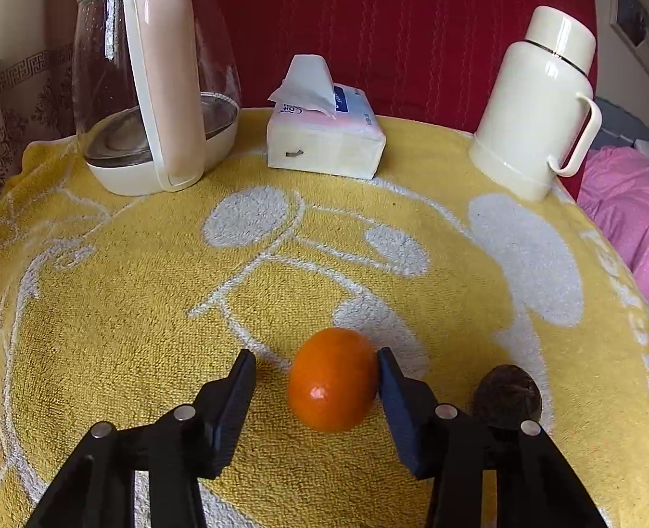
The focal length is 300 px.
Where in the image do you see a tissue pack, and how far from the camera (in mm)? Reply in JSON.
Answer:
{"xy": [324, 129], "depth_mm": 210}

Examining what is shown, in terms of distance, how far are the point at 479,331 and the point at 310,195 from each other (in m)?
0.148

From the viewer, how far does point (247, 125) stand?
27.8 centimetres

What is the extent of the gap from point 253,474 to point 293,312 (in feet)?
0.261

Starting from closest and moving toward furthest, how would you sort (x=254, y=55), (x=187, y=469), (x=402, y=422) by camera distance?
(x=187, y=469)
(x=402, y=422)
(x=254, y=55)

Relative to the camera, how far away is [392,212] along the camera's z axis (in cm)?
21.0

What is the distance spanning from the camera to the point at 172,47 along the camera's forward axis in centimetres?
9.8

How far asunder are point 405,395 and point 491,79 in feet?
3.085

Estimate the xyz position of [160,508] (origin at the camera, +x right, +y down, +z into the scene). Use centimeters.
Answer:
(-3.4, 5.0, 3.8)

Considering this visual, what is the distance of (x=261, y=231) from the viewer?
180mm

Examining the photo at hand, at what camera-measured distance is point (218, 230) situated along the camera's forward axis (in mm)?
177

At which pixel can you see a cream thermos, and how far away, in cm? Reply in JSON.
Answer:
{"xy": [539, 105], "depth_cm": 22.0}

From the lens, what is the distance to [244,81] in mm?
605

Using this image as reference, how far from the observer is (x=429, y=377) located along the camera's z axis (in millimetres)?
132

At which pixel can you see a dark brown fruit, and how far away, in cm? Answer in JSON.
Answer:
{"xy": [508, 389], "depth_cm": 11.1}

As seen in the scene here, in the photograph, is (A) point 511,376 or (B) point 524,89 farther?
(B) point 524,89

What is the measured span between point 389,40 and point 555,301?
718mm

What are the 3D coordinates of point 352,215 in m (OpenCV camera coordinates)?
(0.019, -0.034, 0.202)

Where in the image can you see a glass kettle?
[154, 82]

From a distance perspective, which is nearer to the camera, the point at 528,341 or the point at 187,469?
the point at 187,469

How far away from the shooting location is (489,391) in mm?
115
